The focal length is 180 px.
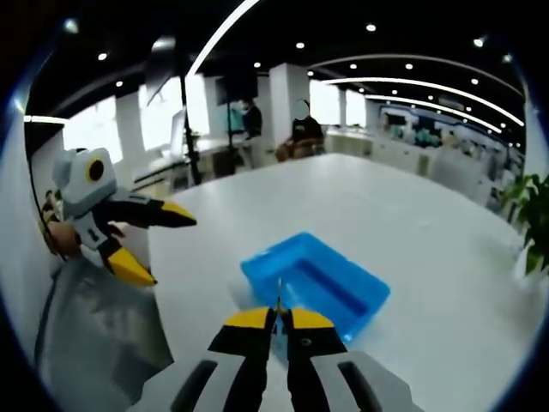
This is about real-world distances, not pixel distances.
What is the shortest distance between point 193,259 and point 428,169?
337.1 cm

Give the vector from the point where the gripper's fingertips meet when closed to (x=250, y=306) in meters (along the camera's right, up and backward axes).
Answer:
(-0.042, -0.064, -0.111)

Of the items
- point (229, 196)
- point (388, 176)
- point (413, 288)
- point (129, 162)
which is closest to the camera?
point (413, 288)

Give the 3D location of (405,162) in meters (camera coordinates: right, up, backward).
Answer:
(1.710, 0.751, -1.893)

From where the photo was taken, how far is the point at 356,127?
14.668 feet

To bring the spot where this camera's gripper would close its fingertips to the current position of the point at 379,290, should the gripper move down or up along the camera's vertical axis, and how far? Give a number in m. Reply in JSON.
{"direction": "down", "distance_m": 0.027}

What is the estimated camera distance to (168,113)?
2840 mm

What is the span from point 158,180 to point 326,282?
164.37 inches

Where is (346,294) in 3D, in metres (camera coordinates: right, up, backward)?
(0.102, -0.110, -0.234)

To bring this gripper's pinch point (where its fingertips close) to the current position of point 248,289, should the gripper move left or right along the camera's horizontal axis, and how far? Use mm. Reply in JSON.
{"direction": "left", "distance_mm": 48}

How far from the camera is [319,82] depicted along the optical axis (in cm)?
388.5

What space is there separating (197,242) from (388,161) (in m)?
2.60

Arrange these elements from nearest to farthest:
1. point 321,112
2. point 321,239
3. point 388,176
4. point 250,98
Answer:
point 321,239, point 388,176, point 250,98, point 321,112

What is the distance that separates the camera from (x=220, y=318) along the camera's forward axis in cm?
21.9

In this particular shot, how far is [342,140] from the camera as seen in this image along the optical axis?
2.80 meters

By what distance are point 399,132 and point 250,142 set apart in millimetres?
4328

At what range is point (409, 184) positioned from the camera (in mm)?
637

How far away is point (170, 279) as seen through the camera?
27.8 cm

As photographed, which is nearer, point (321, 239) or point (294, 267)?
point (294, 267)

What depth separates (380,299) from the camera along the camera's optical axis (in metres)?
0.17

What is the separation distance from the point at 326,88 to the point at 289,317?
5.64 m

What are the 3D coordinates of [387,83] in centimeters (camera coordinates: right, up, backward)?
(318.7, 390.8, -339.9)

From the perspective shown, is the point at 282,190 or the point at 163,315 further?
the point at 282,190

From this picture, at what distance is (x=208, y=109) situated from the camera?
3.26 metres

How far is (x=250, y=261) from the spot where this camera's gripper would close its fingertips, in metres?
0.13

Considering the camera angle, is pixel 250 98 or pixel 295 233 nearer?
pixel 295 233

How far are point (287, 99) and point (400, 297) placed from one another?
3825mm
